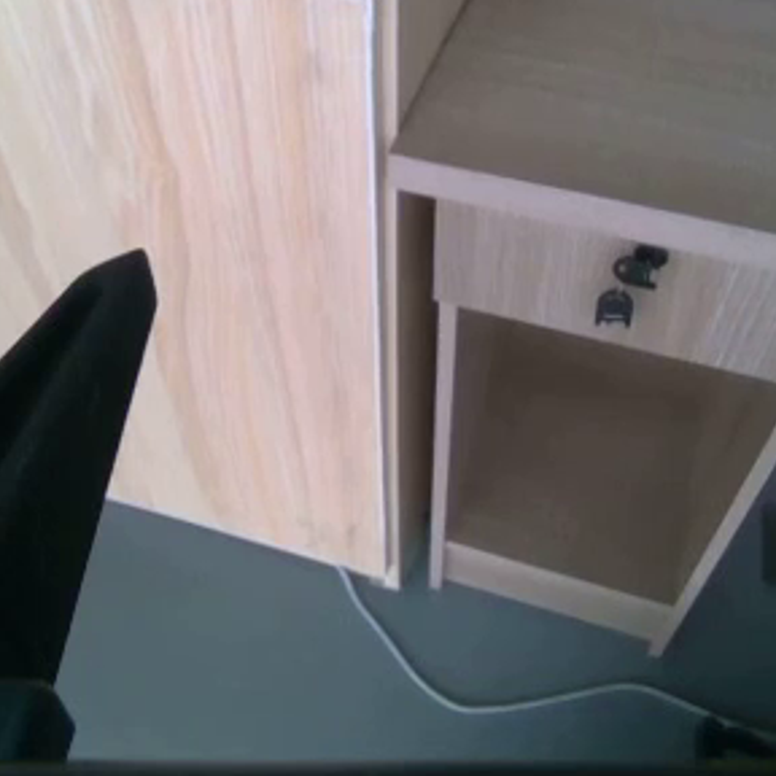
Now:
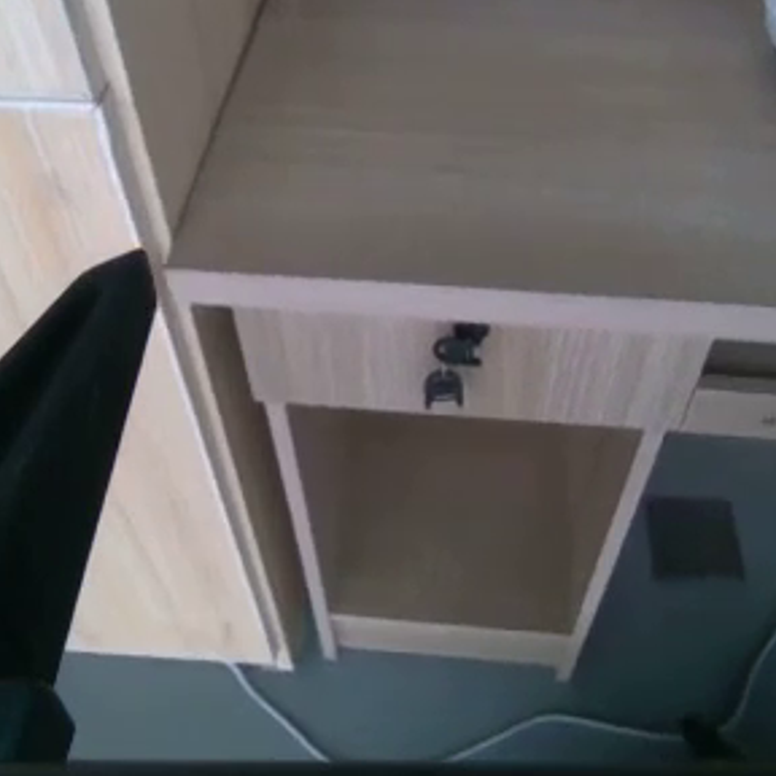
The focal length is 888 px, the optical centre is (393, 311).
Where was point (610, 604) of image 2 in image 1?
[713, 595]
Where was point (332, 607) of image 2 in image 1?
[449, 534]
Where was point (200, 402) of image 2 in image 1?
[384, 292]
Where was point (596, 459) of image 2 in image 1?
[733, 434]
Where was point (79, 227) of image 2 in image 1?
[325, 103]
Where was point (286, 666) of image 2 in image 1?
[393, 585]
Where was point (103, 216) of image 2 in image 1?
[348, 95]
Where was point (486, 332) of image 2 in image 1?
[665, 259]
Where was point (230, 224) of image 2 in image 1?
[449, 126]
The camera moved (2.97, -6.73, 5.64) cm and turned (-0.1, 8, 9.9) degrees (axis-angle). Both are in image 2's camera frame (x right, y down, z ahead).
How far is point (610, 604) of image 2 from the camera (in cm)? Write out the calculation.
In image 1: (713, 595)
Lens distortion: small
Corrected for the turn = (713, 595) rotated by (0.1, -8, -9.9) degrees = (621, 535)
Disparity in y = 535 - 604 = -69 px
Pixels from centre = 535 - 311 = 224 px
Depth = (focal length × move down - pixels from centre × move ahead) / disparity = (888 × (-6.73) - 224 × 5.64) / (-69) = (-5976.24 - 1263.36) / (-69) = -7239.6 / (-69) = 104.9 cm
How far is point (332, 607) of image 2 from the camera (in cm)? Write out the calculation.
In image 1: (449, 534)
Lens distortion: small
Corrected for the turn = (449, 534) rotated by (0.1, -8, -9.9) degrees = (363, 530)
Disparity in y = 530 - 607 = -77 px
Pixels from centre = 530 - 311 = 219 px
Depth = (focal length × move down - pixels from centre × move ahead) / disparity = (888 × (-6.73) - 219 × 5.64) / (-77) = (-5976.24 - 1235.16) / (-77) = -7211.4 / (-77) = 93.7 cm
